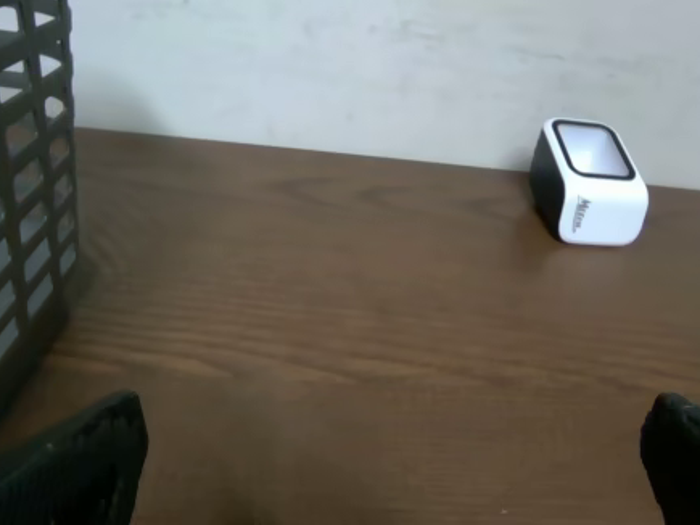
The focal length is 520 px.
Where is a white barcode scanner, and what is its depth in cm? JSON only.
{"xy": [589, 192], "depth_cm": 49.2}
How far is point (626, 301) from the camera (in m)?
0.441
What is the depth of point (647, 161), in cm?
65.0
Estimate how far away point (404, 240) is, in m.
0.474
